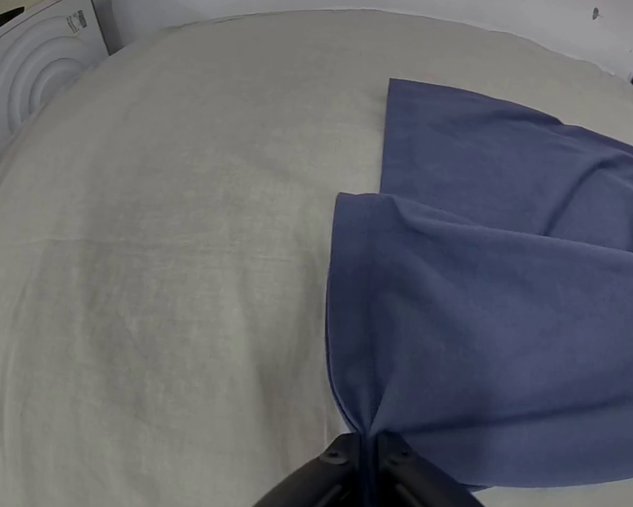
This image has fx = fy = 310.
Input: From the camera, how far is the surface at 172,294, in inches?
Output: 7.2 in or so.
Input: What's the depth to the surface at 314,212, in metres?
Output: The surface at 314,212 sits about 0.199 m away.
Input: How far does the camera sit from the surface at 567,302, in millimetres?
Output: Approximately 136 mm.
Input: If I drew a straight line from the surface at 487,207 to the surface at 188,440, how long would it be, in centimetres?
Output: That's roughly 23.5 cm.
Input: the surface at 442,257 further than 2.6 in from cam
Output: yes
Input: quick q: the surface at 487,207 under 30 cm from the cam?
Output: yes
